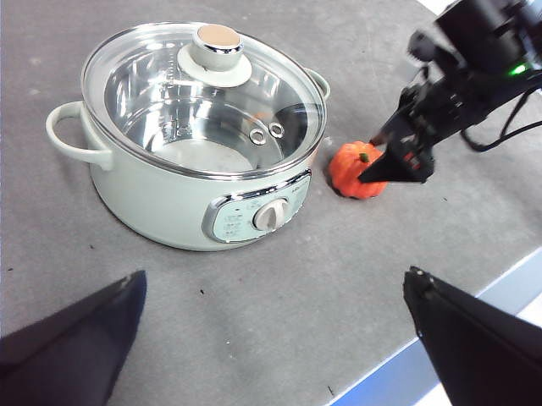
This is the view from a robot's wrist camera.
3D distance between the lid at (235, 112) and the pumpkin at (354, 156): 166 mm
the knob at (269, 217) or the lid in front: The knob
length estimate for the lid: 239 mm
